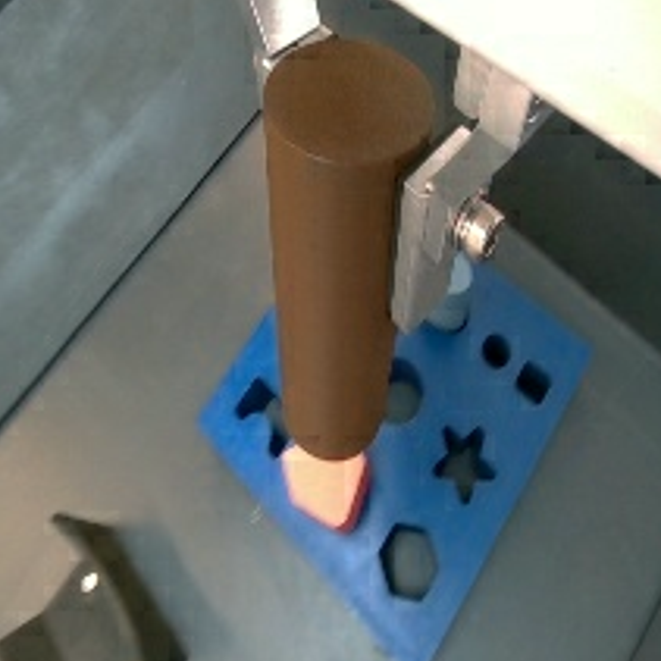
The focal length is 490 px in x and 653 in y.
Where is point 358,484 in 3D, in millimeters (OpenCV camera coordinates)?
(19, 77, 328)

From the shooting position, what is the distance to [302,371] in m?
0.157

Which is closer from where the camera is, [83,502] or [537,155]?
[537,155]

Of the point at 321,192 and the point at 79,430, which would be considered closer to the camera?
the point at 321,192

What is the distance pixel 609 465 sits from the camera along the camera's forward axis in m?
0.394

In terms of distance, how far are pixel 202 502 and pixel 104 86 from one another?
0.329m

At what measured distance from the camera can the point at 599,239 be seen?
15.90 inches

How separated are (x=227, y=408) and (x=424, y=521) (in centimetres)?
17.4

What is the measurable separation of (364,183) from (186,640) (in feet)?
1.293

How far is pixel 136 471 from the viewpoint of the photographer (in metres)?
0.462

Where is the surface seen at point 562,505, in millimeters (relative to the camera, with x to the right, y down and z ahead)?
(188, 107, 391)

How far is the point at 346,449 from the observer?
17.7cm

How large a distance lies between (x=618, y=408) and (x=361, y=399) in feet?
1.108

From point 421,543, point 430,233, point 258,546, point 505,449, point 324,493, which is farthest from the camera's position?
point 258,546

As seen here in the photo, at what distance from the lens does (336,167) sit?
111 mm

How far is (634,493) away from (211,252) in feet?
1.391

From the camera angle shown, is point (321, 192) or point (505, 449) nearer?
point (321, 192)

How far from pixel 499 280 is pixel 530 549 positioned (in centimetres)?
16.5

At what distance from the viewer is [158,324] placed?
504 mm

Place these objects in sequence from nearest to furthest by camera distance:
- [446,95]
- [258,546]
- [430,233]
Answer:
[430,233]
[258,546]
[446,95]

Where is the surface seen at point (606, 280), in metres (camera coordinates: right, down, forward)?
(0.238, -0.033, 0.418)

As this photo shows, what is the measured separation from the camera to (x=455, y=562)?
347 mm

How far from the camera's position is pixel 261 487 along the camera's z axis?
38.7 cm
